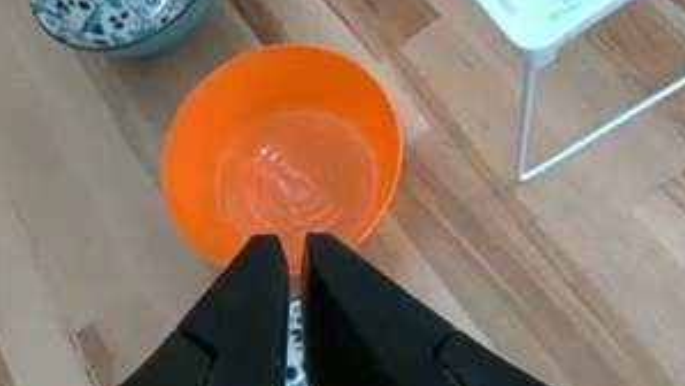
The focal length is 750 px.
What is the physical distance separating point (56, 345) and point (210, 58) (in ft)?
0.618

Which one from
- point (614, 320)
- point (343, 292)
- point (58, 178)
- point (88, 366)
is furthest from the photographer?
point (58, 178)

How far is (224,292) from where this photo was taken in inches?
3.30

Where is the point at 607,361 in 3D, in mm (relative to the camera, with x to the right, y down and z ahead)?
(113, 73, 352)

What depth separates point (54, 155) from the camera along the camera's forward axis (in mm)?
440

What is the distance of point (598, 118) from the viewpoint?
38.7 cm

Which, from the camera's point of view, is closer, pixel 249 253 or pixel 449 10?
pixel 249 253

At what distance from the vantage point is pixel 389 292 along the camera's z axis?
0.285 feet

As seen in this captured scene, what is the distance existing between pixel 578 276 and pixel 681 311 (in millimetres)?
43

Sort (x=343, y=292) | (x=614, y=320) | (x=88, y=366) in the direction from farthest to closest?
(x=88, y=366), (x=614, y=320), (x=343, y=292)

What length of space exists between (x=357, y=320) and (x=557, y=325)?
0.300 metres

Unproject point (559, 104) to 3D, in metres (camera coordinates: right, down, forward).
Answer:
(0.107, -0.045, 0.393)

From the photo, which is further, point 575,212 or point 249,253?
point 575,212

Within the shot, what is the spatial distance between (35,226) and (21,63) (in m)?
0.119

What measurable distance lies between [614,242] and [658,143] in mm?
53

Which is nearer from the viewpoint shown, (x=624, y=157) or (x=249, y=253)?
(x=249, y=253)

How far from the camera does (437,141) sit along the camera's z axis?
1.306ft

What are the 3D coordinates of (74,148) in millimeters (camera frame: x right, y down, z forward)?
(-164, -27, 439)

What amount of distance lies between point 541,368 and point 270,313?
300 mm

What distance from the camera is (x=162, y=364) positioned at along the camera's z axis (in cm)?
6.7

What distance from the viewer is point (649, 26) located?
1.303 ft

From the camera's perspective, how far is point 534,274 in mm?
369

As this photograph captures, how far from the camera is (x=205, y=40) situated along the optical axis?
445 mm
